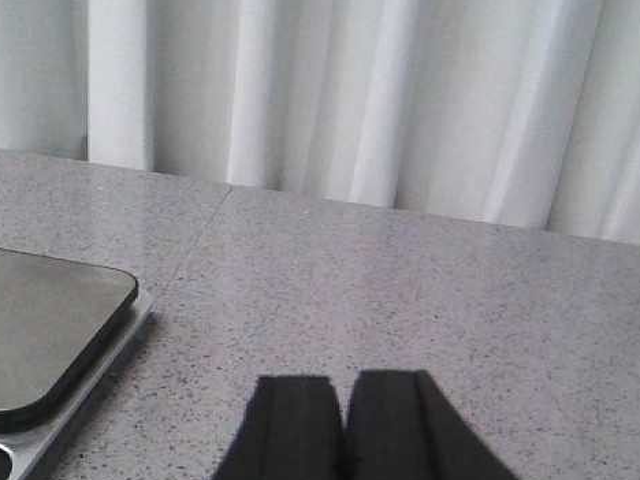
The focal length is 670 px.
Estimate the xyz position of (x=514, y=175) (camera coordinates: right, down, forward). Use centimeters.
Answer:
(19.9, -6.5, 68.6)

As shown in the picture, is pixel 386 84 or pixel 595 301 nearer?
pixel 595 301

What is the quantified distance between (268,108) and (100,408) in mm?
386

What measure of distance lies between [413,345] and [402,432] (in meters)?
0.38

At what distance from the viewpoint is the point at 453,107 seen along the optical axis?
683mm

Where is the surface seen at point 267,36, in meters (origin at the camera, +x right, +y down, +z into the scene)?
(-0.050, -0.194, 0.644)

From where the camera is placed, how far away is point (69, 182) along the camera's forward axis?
0.65m

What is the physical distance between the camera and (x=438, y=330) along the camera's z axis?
0.49 metres

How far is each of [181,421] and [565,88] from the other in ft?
1.60

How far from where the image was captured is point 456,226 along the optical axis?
679 millimetres

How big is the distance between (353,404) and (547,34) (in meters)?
0.60

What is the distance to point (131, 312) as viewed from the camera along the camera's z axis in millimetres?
421

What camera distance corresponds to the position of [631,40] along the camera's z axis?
63.8 cm

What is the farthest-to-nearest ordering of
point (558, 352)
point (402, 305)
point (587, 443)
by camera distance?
1. point (402, 305)
2. point (558, 352)
3. point (587, 443)

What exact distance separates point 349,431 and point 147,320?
1.245 feet

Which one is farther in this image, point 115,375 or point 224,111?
point 224,111

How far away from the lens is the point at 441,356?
0.46m

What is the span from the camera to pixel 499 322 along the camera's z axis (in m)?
0.51

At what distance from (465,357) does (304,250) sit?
18.0 cm

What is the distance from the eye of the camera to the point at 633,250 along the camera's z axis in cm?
67.7

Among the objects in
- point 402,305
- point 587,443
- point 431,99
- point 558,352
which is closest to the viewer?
point 587,443

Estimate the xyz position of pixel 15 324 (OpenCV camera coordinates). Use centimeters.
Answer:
(-16.6, 4.6, 37.1)

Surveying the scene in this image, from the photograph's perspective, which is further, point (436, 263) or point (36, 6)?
point (36, 6)
